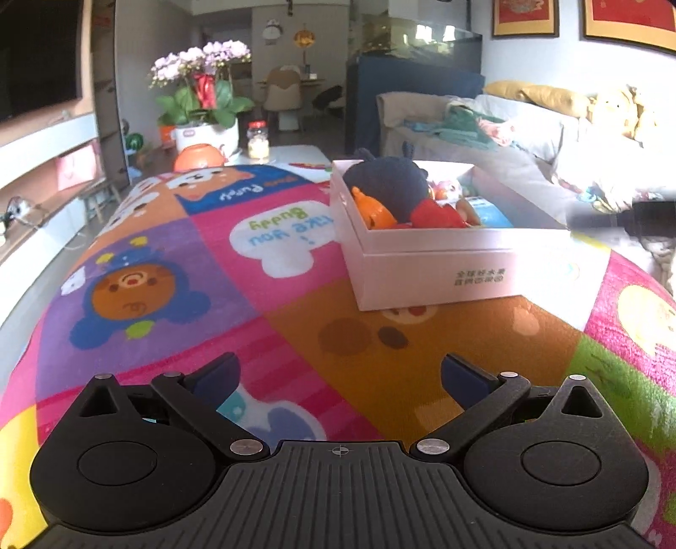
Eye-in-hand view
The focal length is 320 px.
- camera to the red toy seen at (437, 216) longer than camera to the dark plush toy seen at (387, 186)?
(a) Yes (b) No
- b
